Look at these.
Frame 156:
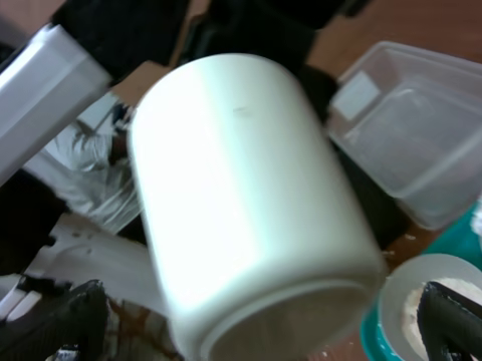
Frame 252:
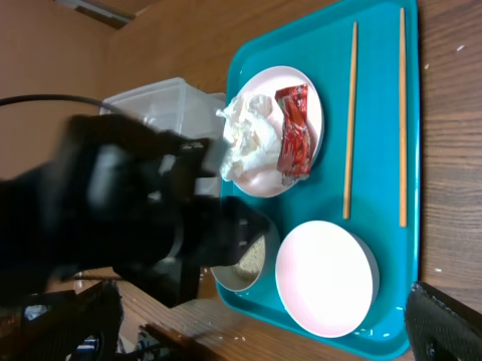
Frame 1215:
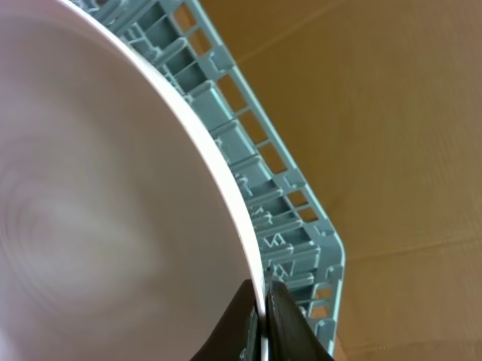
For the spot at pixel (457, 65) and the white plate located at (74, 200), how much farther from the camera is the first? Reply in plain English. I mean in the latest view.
The spot at pixel (457, 65) is farther from the camera than the white plate located at (74, 200) by 10.6 inches.

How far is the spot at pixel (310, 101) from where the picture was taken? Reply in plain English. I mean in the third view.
From the look of it, the spot at pixel (310, 101) is 18.4 inches from the camera.

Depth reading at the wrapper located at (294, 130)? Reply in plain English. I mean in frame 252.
The distance from the camera to the wrapper located at (294, 130) is 16.3 inches.

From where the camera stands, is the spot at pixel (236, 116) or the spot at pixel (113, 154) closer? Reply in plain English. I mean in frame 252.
Of the spot at pixel (236, 116) and the spot at pixel (113, 154), the shallower in depth is the spot at pixel (113, 154).

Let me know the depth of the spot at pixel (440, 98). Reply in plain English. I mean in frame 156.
The range from the camera to the spot at pixel (440, 98) is 20.3 inches.

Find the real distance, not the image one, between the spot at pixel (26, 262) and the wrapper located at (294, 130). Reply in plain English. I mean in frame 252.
The estimated distance from the wrapper located at (294, 130) to the spot at pixel (26, 262) is 12.2 inches.

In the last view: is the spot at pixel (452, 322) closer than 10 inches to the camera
No.

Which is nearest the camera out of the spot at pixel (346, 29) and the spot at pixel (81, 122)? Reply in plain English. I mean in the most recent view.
Depth-wise, of the spot at pixel (346, 29) and the spot at pixel (81, 122), the nearer is the spot at pixel (81, 122).

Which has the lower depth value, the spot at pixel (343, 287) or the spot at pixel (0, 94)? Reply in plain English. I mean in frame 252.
Between the spot at pixel (343, 287) and the spot at pixel (0, 94), the one more in the foreground is the spot at pixel (343, 287).

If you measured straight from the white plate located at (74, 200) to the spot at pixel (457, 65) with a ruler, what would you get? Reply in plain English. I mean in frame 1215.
Straight-line distance, the white plate located at (74, 200) to the spot at pixel (457, 65): 17.1 inches.

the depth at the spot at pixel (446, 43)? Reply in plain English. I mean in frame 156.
The spot at pixel (446, 43) is at a depth of 23.1 inches.

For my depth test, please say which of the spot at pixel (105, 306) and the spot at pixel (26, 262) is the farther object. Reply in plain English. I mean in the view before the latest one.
When the spot at pixel (105, 306) and the spot at pixel (26, 262) are compared by camera distance, the farther is the spot at pixel (26, 262).

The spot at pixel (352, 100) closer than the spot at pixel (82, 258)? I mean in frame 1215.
No.

